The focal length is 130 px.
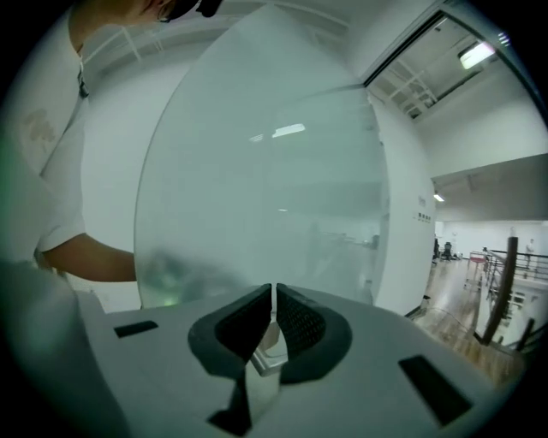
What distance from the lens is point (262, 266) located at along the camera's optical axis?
760 mm

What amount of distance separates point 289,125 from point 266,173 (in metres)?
0.408

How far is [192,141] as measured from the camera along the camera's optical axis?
75.3 cm

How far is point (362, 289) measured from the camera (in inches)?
25.65

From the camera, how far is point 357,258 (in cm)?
70.6

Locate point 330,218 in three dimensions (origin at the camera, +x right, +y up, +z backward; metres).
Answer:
(0.340, 0.008, -0.745)

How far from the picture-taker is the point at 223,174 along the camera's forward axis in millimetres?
765

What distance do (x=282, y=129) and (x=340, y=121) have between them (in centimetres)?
43.4

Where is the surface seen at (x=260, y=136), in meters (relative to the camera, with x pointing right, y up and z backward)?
(-0.090, 0.574, -0.796)

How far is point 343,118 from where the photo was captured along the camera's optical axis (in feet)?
2.455

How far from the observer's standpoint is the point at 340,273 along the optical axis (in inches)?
28.07

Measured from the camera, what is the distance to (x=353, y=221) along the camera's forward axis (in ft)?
2.355

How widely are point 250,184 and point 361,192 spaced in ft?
2.313

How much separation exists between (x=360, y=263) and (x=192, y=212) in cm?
110.7
